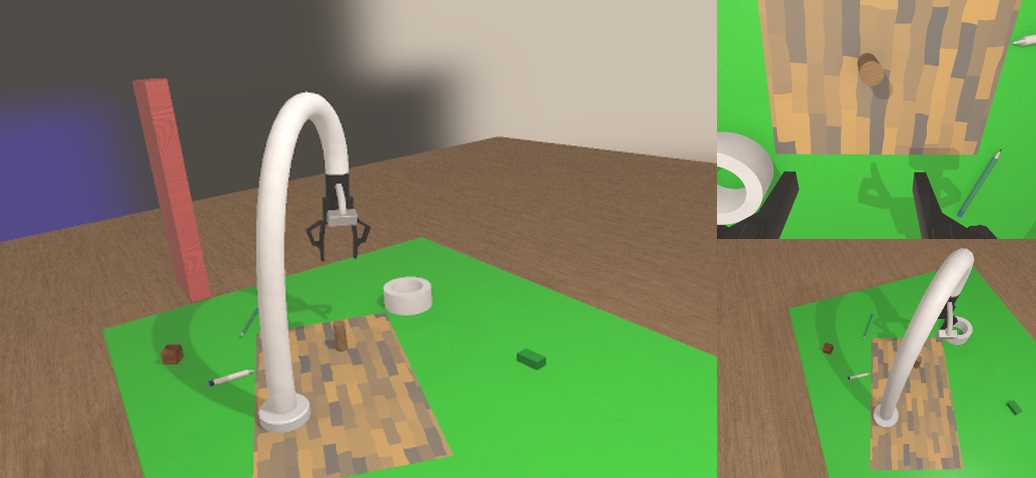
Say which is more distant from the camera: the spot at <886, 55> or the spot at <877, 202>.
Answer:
The spot at <877, 202>
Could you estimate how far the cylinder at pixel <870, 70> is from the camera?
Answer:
230 millimeters
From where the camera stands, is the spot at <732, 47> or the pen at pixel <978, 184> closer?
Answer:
The spot at <732, 47>
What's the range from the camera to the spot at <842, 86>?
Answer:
296 millimeters
